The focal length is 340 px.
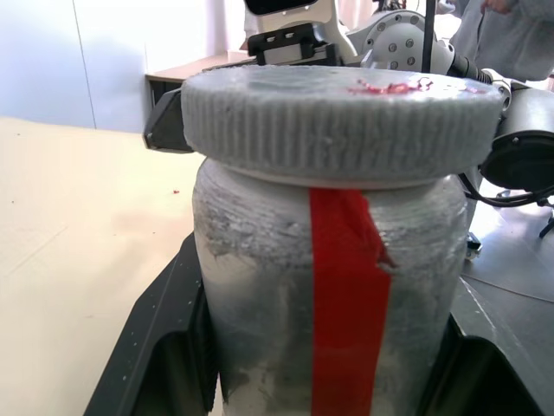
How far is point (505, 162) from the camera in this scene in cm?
26.4

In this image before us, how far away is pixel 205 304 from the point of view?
6.4cm

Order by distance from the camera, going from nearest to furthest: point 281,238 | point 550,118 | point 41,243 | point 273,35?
point 281,238 < point 273,35 < point 550,118 < point 41,243

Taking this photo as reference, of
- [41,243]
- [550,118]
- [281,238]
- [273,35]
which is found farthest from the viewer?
[41,243]

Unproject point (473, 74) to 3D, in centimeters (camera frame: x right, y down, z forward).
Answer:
(15.7, -10.7, 27.0)

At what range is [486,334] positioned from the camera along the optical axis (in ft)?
0.20

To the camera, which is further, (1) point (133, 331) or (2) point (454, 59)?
(2) point (454, 59)

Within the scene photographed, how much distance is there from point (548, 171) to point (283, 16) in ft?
0.78

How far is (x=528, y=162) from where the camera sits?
0.26 meters

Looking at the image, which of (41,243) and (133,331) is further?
(41,243)

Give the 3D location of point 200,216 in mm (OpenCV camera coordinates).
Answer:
(-14, 1, 61)

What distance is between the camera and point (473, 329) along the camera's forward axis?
6.0 cm

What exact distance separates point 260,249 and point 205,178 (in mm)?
17

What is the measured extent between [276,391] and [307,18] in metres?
0.16

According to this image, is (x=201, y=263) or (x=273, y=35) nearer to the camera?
(x=201, y=263)

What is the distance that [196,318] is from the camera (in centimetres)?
6.1

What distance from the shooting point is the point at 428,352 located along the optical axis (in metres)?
0.06

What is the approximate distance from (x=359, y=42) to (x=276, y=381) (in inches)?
9.80

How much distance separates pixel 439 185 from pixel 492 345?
1.14 inches

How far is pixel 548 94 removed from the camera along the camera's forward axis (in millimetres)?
289

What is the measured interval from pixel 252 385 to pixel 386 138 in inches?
1.98

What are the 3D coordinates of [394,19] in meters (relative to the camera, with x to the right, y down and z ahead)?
(0.083, -0.135, 0.239)

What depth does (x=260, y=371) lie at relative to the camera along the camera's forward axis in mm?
61
